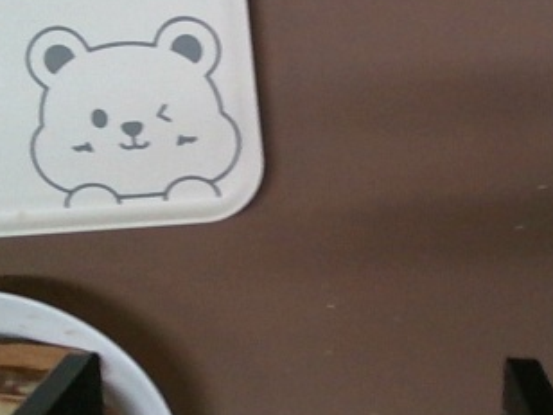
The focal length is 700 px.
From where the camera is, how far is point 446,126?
0.379m

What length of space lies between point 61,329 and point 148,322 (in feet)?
0.164

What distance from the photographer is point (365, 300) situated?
16.31 inches

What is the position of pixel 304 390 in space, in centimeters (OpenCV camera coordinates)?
(1.8, 10.9, 43.5)

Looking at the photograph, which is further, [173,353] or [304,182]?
[173,353]

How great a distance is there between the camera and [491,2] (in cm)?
35.6

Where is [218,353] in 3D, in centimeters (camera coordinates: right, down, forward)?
(-3.3, 8.5, 43.3)

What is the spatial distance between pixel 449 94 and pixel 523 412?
10.59 inches

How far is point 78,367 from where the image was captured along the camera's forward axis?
0.150 m

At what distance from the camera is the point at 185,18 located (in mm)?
371

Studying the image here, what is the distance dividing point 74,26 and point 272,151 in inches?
4.96

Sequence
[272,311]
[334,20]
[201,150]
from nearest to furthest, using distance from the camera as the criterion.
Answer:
[334,20]
[201,150]
[272,311]

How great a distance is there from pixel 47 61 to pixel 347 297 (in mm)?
214

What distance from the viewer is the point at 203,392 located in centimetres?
44.1

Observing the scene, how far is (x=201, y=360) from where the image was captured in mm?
435

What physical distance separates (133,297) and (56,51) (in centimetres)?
14.7

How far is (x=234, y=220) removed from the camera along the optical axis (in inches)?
16.01

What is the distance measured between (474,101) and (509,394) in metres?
0.260

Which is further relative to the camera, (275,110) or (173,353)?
(173,353)

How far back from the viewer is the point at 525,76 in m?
0.366

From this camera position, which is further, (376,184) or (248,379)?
(248,379)

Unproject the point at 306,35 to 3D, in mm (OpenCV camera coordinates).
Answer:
(16, -94, 371)

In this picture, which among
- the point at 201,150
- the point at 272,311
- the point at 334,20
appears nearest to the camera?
the point at 334,20
